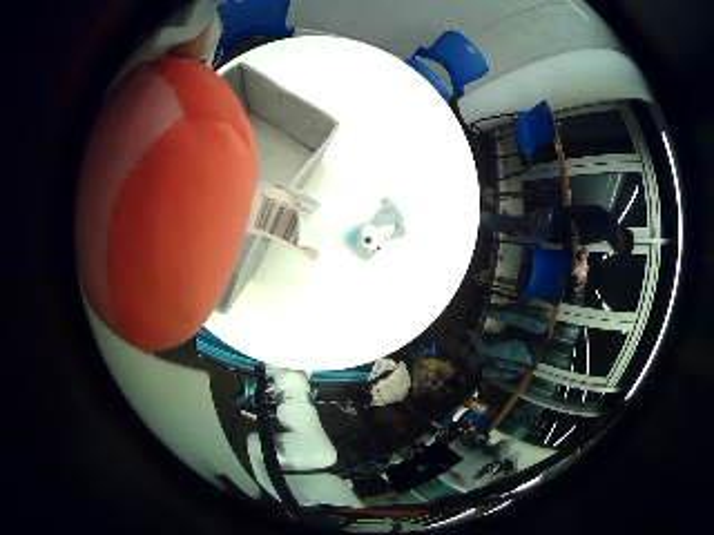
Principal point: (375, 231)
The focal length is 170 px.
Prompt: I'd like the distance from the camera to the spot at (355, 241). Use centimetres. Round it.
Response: The depth is 37 centimetres.

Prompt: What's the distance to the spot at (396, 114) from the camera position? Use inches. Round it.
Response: 19 inches, roughly.

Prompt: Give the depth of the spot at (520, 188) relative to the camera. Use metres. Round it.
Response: 2.08 metres, roughly.

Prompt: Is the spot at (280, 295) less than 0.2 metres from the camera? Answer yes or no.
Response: No

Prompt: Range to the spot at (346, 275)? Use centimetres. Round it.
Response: I'd estimate 41 centimetres.

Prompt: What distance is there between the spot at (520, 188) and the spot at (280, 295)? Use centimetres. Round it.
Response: It comes to 310 centimetres.

